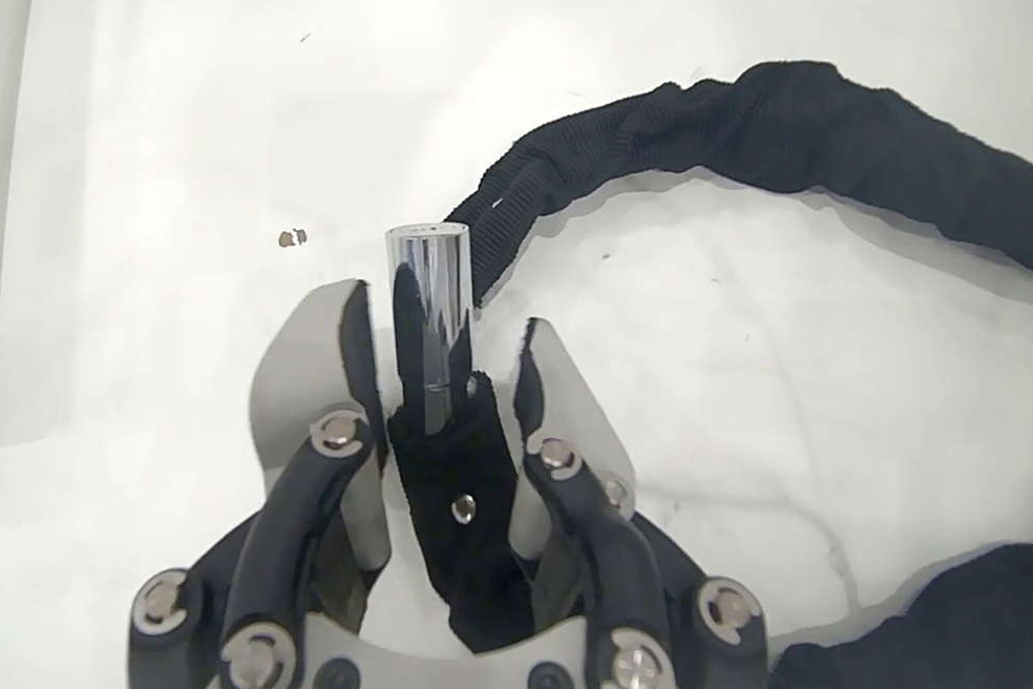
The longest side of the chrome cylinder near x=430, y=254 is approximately 4.6cm.
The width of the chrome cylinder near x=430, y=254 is 1.7cm.
